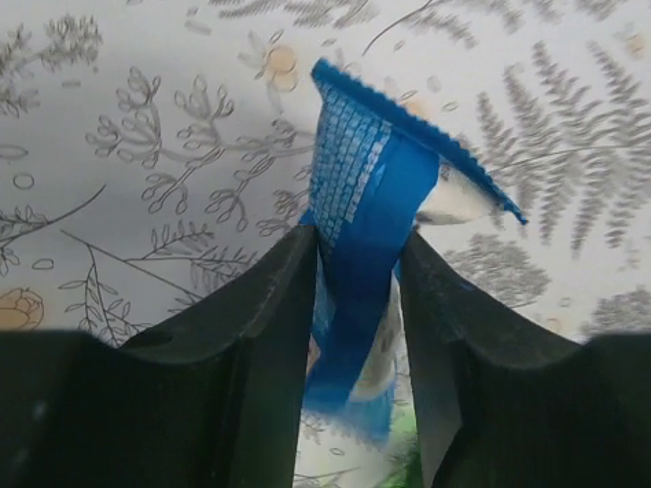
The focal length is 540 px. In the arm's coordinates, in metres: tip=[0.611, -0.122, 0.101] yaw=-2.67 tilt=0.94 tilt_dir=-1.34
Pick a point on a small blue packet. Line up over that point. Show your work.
Small blue packet: pixel (382, 160)
Spot straight below the gripper: (356, 240)
Error right in the image ≈ 0.000 m
Error up in the image ≈ 0.021 m
Image right, in the arm's axes = (cos(yaw), sin(yaw)) = (cos(-2.67), sin(-2.67)) = (-0.891, -0.454)
Image up, in the arm's axes = (-sin(yaw), cos(yaw)) = (0.454, -0.891)
Move = error right × image right + error up × image up = 0.000 × (-0.891, -0.454) + 0.021 × (0.454, -0.891) = (0.010, -0.019) m
New position = tip + move = (0.611, -0.122) + (0.010, -0.019) = (0.621, -0.141) m
Distance to move = √(0.010² + (-0.019)²) = 0.021 m
Lined up before the move (within 0.02 m)? 0.021 ≥ 0.02, so no
